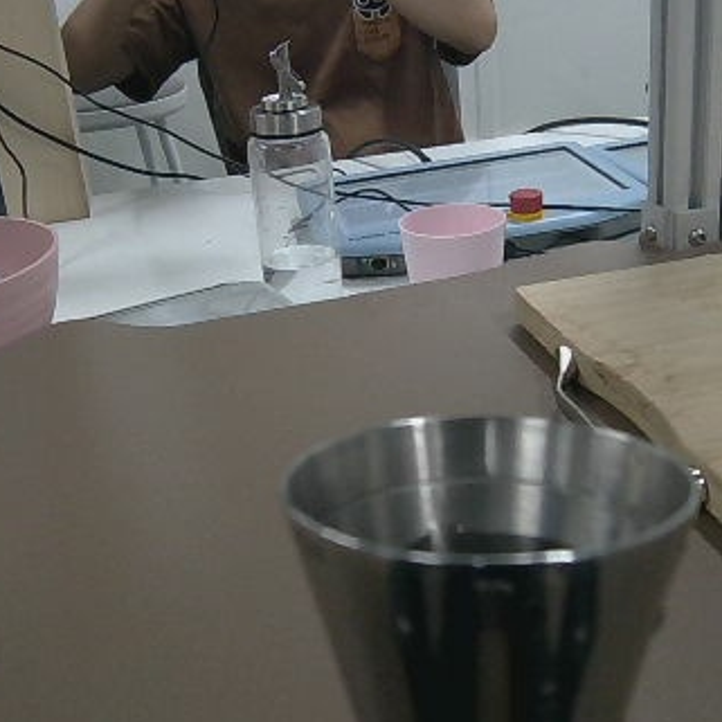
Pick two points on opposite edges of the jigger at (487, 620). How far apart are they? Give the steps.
Real size ≈ 4.7 cm
Endpoints: (322, 620), (655, 620)
Apparent size = 655 - 322 = 333 px
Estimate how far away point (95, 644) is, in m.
0.32
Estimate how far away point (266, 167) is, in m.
0.74
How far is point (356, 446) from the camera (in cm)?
17.9
